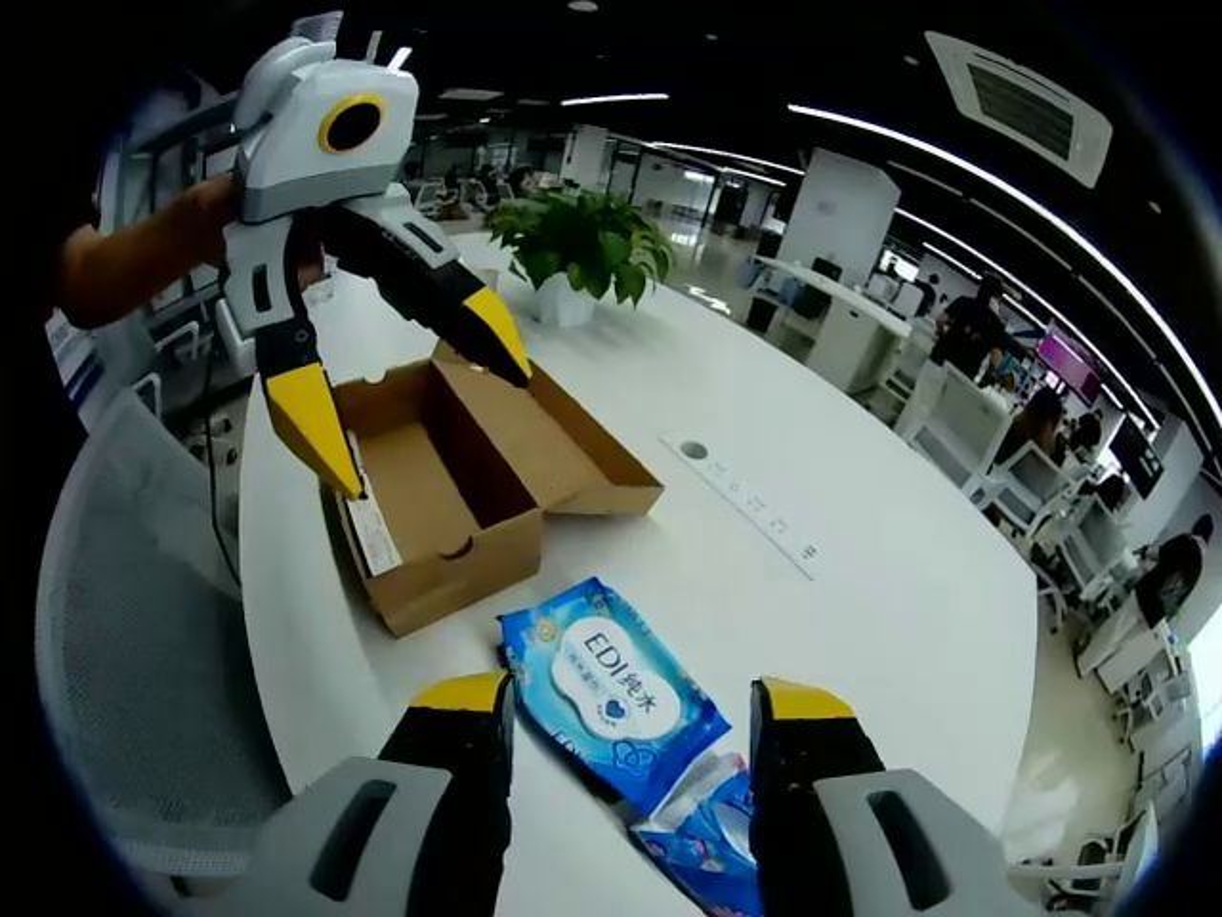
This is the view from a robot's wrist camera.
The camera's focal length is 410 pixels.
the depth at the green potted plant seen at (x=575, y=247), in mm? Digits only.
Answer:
632
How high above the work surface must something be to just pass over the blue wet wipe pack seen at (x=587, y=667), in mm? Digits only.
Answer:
41
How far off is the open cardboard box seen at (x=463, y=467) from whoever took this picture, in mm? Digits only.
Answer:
427
